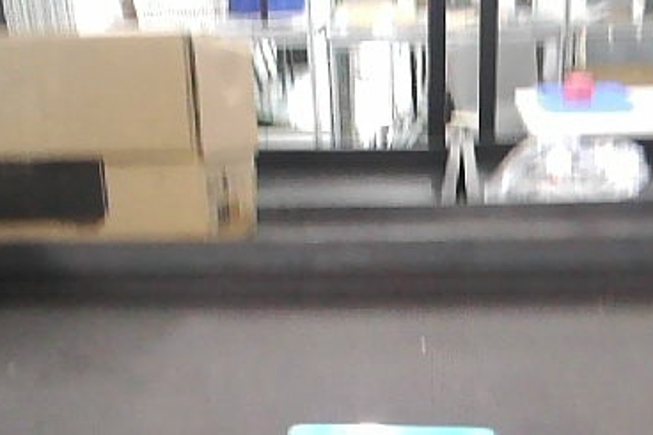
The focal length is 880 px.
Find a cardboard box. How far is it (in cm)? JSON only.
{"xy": [123, 94], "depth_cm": 92.5}
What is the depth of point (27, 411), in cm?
76.7
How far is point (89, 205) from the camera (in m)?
0.967
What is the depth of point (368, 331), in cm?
89.2
